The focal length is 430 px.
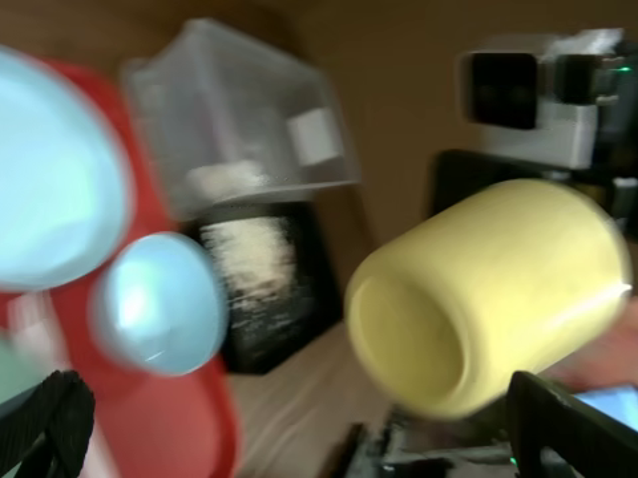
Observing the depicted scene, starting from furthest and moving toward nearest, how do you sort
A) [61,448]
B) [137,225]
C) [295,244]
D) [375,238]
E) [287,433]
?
[375,238], [295,244], [287,433], [137,225], [61,448]

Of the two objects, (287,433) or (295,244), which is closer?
(287,433)

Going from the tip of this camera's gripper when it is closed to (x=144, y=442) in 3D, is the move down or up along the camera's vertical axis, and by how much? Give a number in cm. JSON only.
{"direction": "down", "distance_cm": 13.4}

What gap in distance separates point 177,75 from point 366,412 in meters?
0.565

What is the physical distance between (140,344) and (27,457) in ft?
1.017

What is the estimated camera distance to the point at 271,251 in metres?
0.586

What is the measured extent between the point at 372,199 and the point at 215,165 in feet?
1.774

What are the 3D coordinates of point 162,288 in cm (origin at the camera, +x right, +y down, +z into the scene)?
(-14.6, 4.6, 39.5)

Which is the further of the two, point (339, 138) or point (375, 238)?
point (375, 238)

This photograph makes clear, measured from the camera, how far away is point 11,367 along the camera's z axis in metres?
0.269

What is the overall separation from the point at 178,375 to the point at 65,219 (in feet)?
0.524

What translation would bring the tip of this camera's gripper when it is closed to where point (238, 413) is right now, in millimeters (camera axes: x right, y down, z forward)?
(-80, 150, 354)

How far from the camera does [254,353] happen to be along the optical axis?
1.629ft

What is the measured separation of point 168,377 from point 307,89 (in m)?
0.488

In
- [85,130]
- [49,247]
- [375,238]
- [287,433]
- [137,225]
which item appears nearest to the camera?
[49,247]

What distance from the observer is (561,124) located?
22.4 centimetres

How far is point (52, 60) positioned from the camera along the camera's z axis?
0.373 m

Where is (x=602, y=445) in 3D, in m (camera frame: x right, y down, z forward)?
(0.043, 0.031, 0.067)

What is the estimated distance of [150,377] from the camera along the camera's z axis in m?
0.368

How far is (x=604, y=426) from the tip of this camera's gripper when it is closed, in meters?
0.057

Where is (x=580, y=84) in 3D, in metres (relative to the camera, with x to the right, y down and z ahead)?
(0.126, -0.075, 0.213)

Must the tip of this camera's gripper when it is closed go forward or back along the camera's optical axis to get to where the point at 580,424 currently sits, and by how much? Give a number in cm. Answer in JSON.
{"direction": "back", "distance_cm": 2.3}

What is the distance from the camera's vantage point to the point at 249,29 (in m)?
0.726

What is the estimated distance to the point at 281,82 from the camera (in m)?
0.633

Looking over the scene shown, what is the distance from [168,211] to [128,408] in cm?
19.0

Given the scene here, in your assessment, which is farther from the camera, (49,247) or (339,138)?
(339,138)

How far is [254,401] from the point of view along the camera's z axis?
0.477 metres
